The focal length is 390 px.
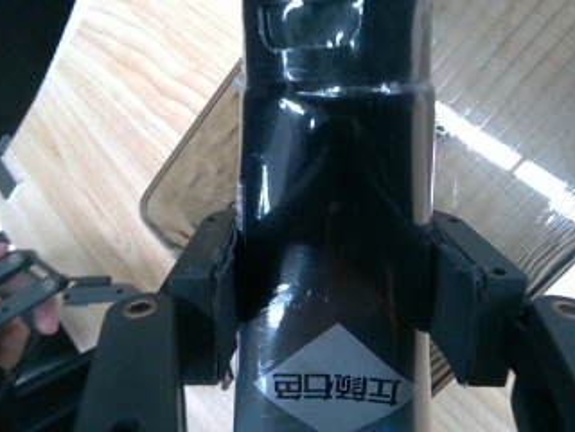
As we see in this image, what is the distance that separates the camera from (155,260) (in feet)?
0.97

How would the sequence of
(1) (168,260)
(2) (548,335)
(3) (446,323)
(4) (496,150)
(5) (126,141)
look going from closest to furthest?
1. (2) (548,335)
2. (3) (446,323)
3. (4) (496,150)
4. (1) (168,260)
5. (5) (126,141)

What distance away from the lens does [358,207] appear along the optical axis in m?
0.08

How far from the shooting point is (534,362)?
65mm

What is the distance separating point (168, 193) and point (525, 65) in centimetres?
19.6

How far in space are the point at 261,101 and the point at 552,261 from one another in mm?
180

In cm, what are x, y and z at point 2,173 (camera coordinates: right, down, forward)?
(-27.5, -4.1, 38.0)

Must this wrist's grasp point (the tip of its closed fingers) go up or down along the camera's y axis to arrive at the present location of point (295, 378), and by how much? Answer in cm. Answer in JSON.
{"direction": "down", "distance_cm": 2.7}

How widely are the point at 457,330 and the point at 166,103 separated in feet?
0.91

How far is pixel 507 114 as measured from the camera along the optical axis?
0.20m

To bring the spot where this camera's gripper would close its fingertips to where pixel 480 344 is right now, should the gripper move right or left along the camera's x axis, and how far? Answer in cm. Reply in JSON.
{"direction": "right", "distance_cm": 2.5}

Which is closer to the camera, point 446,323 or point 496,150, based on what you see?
point 446,323

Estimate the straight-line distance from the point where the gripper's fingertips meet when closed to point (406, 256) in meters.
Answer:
0.04

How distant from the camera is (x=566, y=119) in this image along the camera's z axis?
18.7 cm

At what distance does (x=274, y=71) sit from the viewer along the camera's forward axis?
77 millimetres

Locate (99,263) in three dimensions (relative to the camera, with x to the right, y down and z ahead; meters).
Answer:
(-0.152, 0.039, 0.320)

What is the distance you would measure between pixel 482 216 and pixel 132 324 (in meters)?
0.19

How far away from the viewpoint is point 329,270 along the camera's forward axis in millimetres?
78

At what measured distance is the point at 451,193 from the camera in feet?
0.68

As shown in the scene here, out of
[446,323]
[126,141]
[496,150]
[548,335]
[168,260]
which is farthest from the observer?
[126,141]

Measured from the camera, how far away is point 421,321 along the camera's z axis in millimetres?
84

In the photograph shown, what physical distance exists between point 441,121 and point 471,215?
53mm

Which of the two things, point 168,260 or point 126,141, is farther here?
point 126,141

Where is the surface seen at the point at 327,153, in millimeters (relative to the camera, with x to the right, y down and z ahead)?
(8, -12, 75)

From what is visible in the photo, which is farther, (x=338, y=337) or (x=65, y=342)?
(x=65, y=342)

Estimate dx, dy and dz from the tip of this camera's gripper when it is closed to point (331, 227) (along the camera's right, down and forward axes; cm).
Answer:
(-0.3, -0.4, -3.5)

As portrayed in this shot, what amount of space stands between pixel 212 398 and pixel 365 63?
0.26 metres
